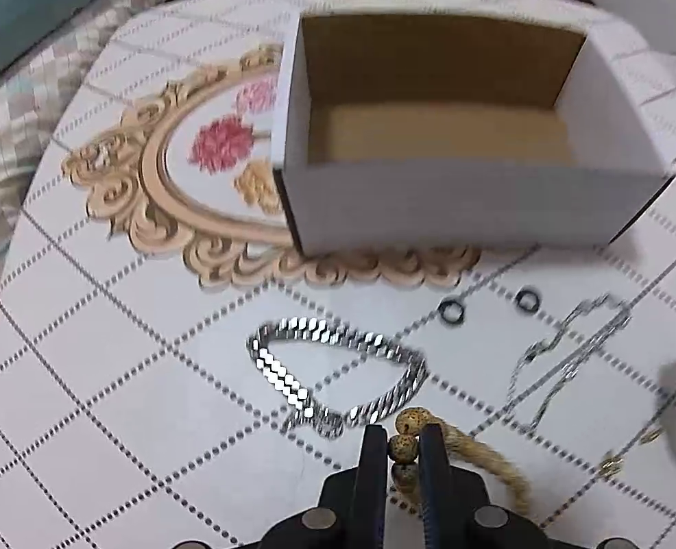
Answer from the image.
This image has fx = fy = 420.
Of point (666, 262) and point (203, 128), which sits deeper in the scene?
point (203, 128)

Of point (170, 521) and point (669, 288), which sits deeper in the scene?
point (669, 288)

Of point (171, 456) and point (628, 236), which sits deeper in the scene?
point (628, 236)

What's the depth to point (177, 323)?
about 20.2 centimeters

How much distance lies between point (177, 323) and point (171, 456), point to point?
about 6.6 centimeters

